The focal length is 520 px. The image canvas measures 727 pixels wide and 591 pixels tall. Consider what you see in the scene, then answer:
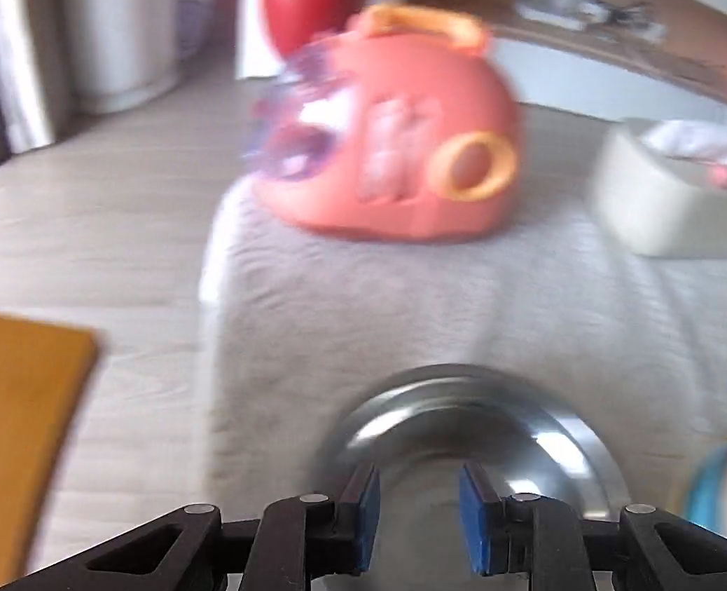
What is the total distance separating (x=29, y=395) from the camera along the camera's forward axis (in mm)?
187

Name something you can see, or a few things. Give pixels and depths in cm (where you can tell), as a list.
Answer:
- blue bowl (706, 481)
- cream tissue box (674, 201): 41.4 cm
- orange toy carrier (394, 152): 36.2 cm
- steel bowl (464, 418): 28.6 cm

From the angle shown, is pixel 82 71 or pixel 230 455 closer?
pixel 230 455

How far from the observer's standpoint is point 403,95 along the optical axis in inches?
13.55

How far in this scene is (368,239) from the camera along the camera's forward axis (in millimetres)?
423

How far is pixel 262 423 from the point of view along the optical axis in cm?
31.3

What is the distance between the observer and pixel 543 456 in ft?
0.90

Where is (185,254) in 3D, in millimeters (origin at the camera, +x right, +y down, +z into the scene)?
(-343, -84, 971)

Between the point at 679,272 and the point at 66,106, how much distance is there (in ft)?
4.85

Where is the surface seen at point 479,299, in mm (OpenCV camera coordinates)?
(90, 2, 405)

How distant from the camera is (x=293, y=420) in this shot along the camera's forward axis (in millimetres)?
316

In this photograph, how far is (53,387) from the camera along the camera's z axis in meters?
0.19

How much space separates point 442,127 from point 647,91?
159.6 cm

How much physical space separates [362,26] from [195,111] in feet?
3.70

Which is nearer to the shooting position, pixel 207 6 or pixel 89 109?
pixel 89 109

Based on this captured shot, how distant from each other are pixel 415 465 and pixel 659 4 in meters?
2.04

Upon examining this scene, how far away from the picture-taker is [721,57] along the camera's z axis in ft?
5.36

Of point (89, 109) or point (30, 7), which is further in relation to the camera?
point (89, 109)
